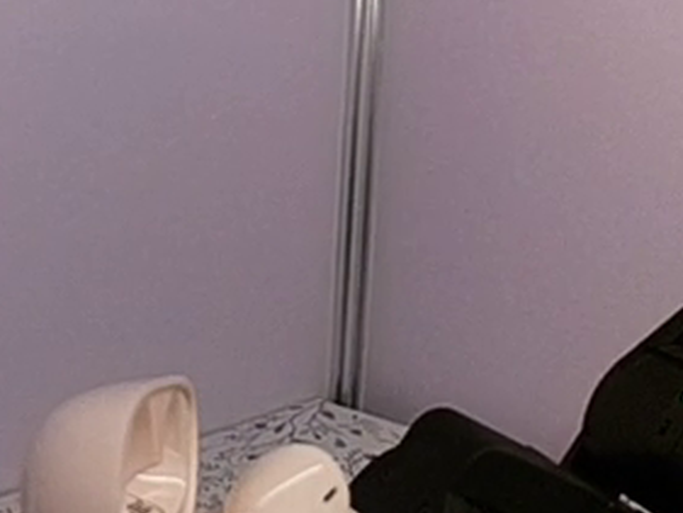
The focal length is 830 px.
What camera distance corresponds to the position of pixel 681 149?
0.80m

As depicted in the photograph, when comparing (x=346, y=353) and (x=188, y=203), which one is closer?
(x=188, y=203)

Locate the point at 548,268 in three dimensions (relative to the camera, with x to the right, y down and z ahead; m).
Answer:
(0.230, 0.015, 0.907)

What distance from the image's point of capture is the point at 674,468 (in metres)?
0.25

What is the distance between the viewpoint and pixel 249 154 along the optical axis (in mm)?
905

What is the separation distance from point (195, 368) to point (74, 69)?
354 millimetres

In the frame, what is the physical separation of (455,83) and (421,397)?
0.39 meters

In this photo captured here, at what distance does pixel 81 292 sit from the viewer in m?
0.76

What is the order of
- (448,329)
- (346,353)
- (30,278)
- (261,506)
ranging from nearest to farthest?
(261,506), (30,278), (448,329), (346,353)

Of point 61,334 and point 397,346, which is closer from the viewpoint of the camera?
point 61,334

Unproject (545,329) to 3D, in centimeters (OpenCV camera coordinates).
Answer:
(23.0, 8.3, 91.3)

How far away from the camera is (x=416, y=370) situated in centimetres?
103.1

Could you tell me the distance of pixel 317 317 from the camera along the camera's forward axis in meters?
1.04

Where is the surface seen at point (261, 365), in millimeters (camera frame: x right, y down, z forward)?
(-95, 130, 979)

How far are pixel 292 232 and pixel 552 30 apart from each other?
1.256ft

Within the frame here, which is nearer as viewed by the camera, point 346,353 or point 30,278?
point 30,278

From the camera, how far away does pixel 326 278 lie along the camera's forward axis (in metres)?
1.05

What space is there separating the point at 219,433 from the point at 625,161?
53.5 cm

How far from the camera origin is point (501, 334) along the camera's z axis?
3.120 feet

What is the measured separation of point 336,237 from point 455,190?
0.17m

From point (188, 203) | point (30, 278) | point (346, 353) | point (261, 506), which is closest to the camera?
point (261, 506)

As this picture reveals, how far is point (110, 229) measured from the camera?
0.77m

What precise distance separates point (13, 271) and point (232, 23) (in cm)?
35.4
